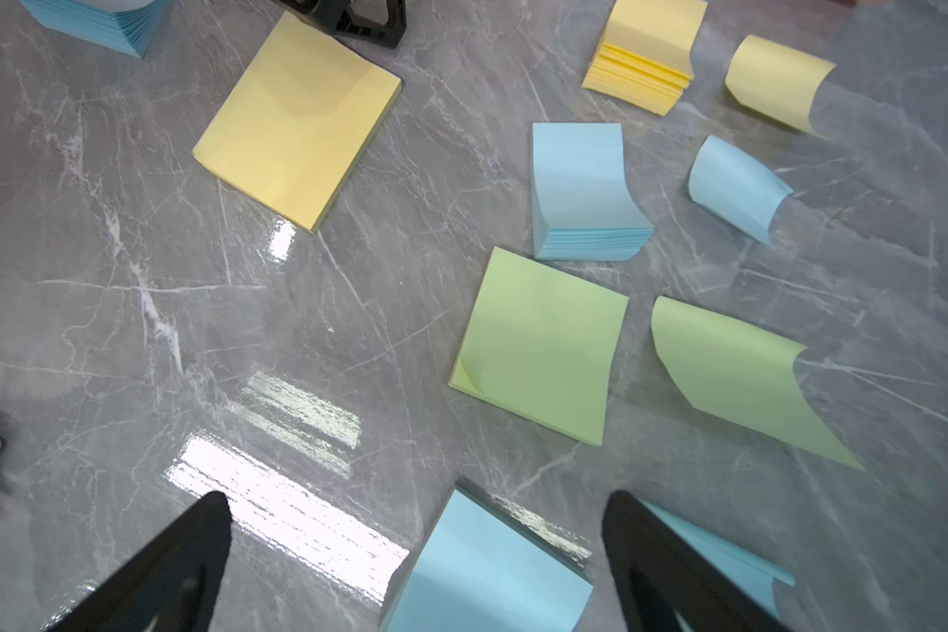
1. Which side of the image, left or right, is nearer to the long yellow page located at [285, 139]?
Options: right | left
left
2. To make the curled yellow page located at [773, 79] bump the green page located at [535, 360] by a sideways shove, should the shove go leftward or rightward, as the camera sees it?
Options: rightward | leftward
leftward
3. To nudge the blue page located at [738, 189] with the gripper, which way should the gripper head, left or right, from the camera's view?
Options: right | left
right
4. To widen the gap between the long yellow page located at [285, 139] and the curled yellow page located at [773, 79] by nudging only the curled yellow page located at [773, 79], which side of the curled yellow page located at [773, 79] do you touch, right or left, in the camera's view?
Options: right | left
left
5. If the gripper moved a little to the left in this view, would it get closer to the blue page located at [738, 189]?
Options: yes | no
no
